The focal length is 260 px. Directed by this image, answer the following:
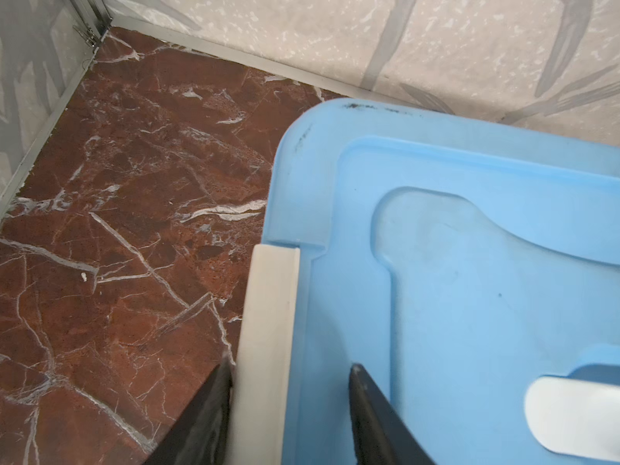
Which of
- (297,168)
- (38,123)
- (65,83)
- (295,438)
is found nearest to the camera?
(295,438)

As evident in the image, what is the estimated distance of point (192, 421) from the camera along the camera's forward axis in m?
0.066

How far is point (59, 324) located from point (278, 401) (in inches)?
10.64

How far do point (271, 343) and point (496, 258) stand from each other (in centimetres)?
10.7

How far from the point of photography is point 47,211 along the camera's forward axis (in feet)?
0.817

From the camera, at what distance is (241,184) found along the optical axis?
11.68 inches

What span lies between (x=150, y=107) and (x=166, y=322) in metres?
0.236

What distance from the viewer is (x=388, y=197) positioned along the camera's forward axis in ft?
0.403

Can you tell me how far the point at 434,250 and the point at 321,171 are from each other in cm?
6.0

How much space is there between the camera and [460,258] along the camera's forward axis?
4.81 inches

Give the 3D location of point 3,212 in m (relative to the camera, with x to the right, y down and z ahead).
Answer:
(-0.314, -0.019, 0.241)

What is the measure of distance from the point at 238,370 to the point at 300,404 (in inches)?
0.96

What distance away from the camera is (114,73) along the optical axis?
301mm

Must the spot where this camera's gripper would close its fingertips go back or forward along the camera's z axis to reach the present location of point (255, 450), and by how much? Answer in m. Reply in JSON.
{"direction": "back", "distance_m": 0.017}

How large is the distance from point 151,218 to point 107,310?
3.70 inches

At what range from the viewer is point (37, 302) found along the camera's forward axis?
0.747ft

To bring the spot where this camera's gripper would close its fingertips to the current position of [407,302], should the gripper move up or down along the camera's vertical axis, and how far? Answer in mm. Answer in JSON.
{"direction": "up", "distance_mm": 24}

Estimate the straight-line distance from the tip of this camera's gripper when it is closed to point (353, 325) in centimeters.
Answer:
3.2

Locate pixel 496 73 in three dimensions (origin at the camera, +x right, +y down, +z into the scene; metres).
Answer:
(0.229, -0.184, 0.342)

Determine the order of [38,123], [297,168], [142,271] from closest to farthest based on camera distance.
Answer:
[297,168]
[142,271]
[38,123]

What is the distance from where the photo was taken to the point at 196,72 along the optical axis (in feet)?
1.060

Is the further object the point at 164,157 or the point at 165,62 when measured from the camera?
the point at 165,62

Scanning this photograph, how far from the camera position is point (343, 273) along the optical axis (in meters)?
0.108

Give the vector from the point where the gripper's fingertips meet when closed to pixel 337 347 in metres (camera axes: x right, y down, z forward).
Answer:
(0.019, -0.010, 0.005)

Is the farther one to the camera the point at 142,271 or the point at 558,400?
the point at 142,271

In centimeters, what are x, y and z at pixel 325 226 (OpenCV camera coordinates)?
(0.6, -0.2, 10.7)

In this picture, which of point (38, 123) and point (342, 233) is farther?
point (38, 123)
